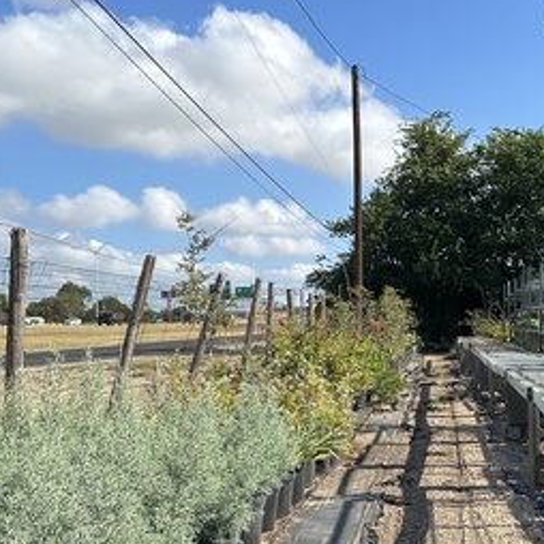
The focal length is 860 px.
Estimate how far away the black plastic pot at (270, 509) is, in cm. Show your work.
Edge pixels: (273, 488), (269, 531)
Real size ~ 31.8 cm
Size in the image = sqrt((273 - 269)**2 + (531 - 488)**2) = 43 px
Distance = focal length * real size / size in the image = 860 * 31.8 / 43 = 636.0 cm
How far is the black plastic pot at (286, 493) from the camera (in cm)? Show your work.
Edge pixels: (289, 474), (283, 517)
Real size ~ 33.9 cm
Size in the image = sqrt((289 - 283)**2 + (517 - 474)**2) = 43 px
Distance = focal length * real size / size in the image = 860 * 33.9 / 43 = 678.0 cm
